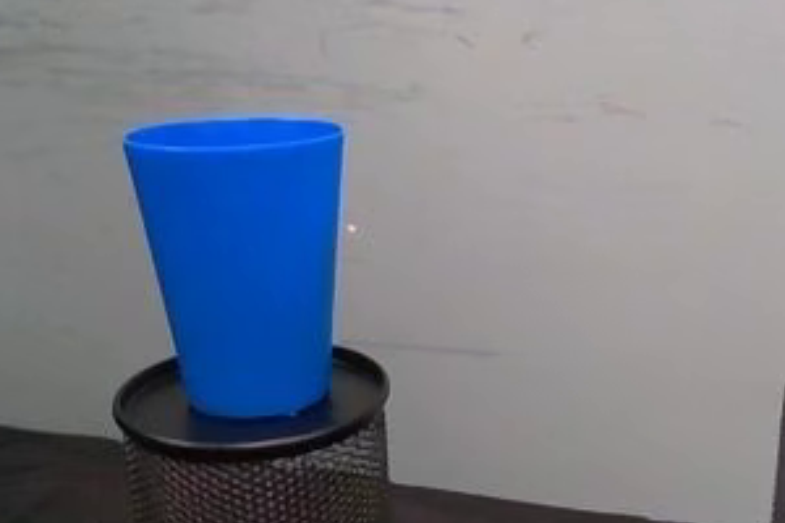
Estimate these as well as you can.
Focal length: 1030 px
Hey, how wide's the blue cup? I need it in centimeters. approximately 5.0 cm
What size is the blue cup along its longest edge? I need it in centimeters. approximately 9.4 cm
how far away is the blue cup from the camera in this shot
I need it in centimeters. approximately 27.4 cm
